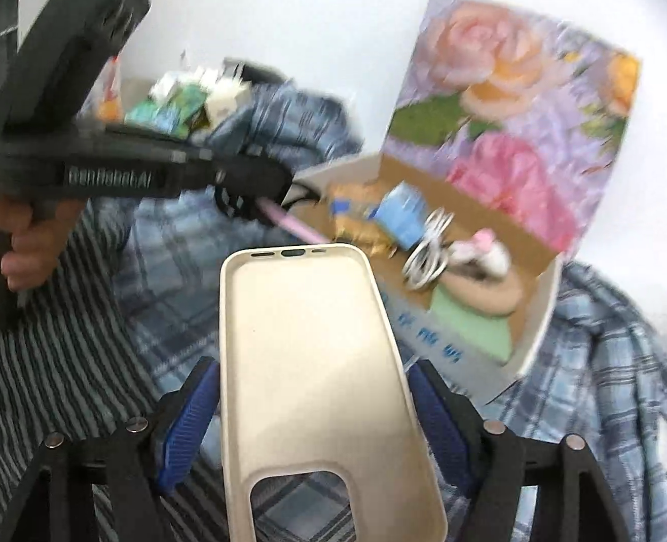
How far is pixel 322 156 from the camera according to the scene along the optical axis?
38.9 centimetres

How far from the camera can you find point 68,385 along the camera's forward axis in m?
0.122

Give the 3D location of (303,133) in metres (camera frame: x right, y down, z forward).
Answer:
(-0.041, -0.197, 0.415)

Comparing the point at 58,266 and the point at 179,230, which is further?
the point at 179,230

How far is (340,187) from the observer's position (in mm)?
304

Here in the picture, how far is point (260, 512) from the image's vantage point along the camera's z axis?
0.371 feet

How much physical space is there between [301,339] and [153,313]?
138mm

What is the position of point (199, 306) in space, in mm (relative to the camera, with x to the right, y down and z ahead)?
(-95, 25, 207)

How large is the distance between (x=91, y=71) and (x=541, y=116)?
15.77 inches

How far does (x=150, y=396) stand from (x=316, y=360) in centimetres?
10.4

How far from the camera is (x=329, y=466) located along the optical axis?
9.1cm

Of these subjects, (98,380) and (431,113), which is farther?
(431,113)

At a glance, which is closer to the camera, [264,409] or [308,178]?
[264,409]

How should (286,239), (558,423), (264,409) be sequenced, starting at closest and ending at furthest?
(264,409) → (558,423) → (286,239)

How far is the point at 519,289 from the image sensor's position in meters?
0.225

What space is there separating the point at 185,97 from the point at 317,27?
278 millimetres

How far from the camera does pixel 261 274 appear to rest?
141 mm

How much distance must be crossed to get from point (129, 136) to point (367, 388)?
0.595 ft

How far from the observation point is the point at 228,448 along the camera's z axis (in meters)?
0.087

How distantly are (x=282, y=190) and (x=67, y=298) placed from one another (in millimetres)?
165

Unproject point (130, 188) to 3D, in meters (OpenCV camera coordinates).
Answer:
(-0.072, -0.030, 0.092)

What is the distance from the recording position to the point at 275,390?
0.106m

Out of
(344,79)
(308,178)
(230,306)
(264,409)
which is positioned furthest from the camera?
(344,79)
